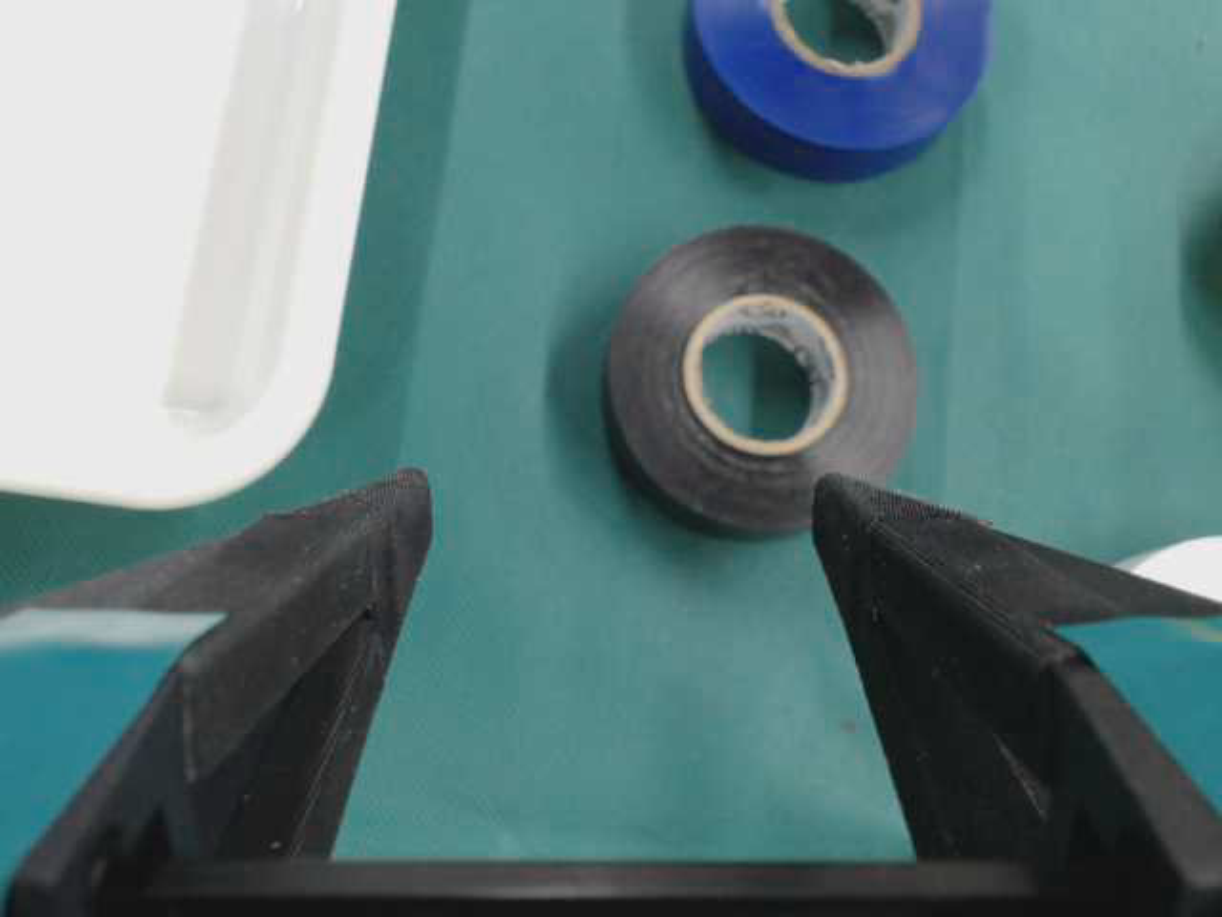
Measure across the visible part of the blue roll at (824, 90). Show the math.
True span ≈ 6.8 cm
Edge pixels: (694, 90), (972, 90)
Span in pixels = 972 - 694 = 278 px
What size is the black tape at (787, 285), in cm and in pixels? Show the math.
True span ≈ 6.9 cm
Edge pixels: (615, 329), (908, 433)
Span in pixels = √((908 - 615)² + (433 - 329)²) = 311 px
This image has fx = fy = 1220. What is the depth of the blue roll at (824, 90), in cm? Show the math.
Depth = focal length × true span / span in pixels = 1220 × 6.8 / 278 = 29.8 cm
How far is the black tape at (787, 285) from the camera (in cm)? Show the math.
Depth = focal length × true span / span in pixels = 1220 × 6.9 / 311 = 27.1 cm
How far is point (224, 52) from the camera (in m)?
0.289
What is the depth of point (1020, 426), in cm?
29.5
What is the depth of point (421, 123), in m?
0.292
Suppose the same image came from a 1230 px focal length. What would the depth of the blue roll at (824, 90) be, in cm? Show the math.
Depth = focal length × true span / span in pixels = 1230 × 6.8 / 278 = 30.1 cm
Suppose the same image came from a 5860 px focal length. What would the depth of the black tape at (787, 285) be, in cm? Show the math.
Depth = focal length × true span / span in pixels = 5860 × 6.9 / 311 = 130.0 cm
